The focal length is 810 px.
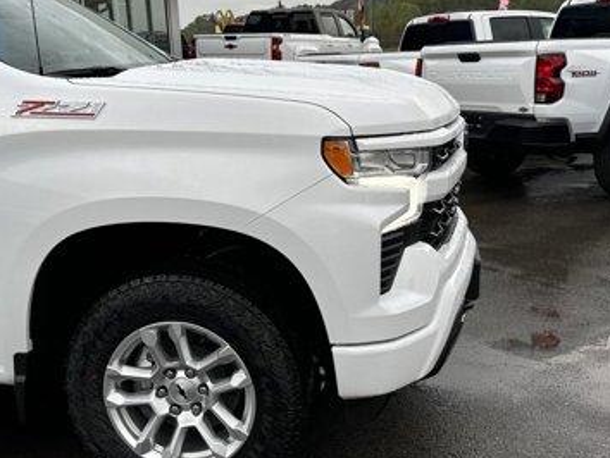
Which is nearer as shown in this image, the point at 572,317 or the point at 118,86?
the point at 118,86

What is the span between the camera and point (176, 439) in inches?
111

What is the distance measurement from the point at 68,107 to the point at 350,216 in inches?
38.1

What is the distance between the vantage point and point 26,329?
8.85 feet

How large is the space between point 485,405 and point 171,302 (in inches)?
66.6

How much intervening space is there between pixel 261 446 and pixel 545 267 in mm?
3707

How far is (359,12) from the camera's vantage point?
28.1 m

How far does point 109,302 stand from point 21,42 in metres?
1.02

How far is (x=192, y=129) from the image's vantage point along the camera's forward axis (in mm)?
2514

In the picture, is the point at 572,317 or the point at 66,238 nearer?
the point at 66,238

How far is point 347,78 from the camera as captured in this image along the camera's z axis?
121 inches

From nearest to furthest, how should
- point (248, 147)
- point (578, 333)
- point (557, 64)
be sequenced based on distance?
point (248, 147)
point (578, 333)
point (557, 64)

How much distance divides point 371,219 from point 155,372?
0.92m

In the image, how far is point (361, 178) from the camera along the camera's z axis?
101 inches

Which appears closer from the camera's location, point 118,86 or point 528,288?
point 118,86

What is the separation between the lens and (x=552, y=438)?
3360mm

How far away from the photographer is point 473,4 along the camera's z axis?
3043 cm

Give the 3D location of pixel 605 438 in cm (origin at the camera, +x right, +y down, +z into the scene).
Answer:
(122, 85, 336)

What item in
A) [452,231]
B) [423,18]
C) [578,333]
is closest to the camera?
[452,231]

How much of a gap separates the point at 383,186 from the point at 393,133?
0.60 ft

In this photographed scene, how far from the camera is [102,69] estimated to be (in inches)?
117

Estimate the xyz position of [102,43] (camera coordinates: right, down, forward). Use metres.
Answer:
(-0.86, -0.79, 3.39)

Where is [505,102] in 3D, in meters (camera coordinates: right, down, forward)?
(1.90, -1.21, 7.78)
